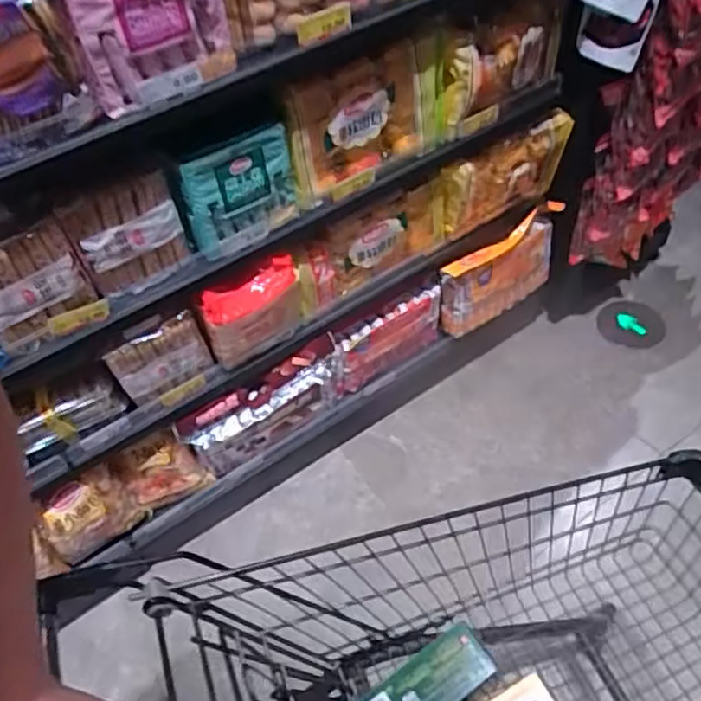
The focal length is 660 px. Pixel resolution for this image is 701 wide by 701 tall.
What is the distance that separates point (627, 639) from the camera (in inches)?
36.37

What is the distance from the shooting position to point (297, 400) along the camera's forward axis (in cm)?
134.6

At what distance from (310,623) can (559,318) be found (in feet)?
3.777

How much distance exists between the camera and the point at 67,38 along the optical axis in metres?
0.762

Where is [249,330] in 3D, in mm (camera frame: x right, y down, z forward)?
(-180, -36, 1167)

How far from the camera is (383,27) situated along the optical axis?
3.196 ft

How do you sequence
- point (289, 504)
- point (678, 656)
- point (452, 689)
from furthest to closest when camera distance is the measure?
point (289, 504)
point (678, 656)
point (452, 689)

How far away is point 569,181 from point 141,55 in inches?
37.26

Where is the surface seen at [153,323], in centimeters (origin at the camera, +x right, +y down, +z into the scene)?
(-33.2, -4.6, 110.1)

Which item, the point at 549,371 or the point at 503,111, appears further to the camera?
the point at 549,371

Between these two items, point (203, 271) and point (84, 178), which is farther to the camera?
point (203, 271)

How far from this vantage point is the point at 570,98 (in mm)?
1273

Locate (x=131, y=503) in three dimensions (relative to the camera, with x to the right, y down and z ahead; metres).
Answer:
(-0.447, 0.312, 1.349)

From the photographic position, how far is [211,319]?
1.127 meters

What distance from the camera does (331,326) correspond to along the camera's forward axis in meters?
1.370

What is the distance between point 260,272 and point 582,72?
28.26 inches

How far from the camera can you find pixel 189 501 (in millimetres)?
1388

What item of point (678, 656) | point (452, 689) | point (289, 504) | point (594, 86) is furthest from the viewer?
point (289, 504)

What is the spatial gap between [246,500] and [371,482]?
11.47 inches

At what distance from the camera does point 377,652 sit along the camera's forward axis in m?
0.966

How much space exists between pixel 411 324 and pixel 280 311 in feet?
1.216

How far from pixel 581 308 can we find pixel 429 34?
0.943 metres
